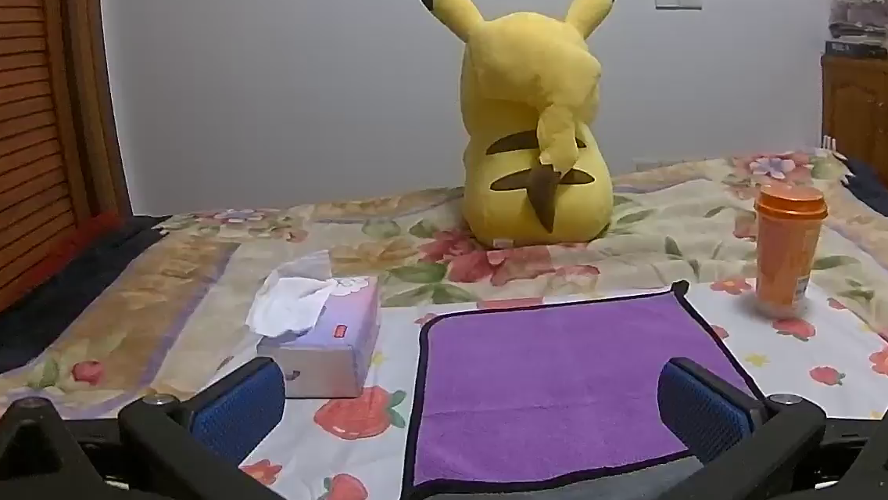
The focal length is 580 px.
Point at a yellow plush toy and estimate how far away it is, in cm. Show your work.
Location: (533, 125)
Edges: (518, 12), (526, 245)
Span in pixels = √((526 - 518)² + (245 - 12)²) = 233 px
Real span ≈ 35.3 cm
Distance = focal length × real span / span in pixels = 580 × 35.3 / 233 = 87.9 cm
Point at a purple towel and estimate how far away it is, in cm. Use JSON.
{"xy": [549, 383], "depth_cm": 49.3}
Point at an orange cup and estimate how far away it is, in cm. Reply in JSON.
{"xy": [789, 258], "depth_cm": 54.2}
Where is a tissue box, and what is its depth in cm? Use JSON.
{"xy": [322, 336], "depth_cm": 48.7}
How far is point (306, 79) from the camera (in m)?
1.77
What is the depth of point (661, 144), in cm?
190.5
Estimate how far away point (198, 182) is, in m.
1.85
